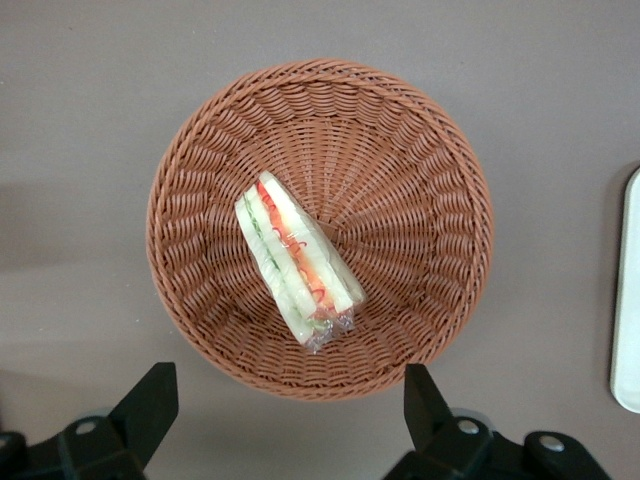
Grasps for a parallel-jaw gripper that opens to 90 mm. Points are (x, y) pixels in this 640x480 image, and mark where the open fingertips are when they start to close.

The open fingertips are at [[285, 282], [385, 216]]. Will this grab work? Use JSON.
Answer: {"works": false, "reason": "finger_hits_object"}

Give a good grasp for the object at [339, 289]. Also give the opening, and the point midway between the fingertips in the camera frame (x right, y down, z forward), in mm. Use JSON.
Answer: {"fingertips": [[271, 315], [350, 254]], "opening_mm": 75, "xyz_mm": [-9, 30, 287]}

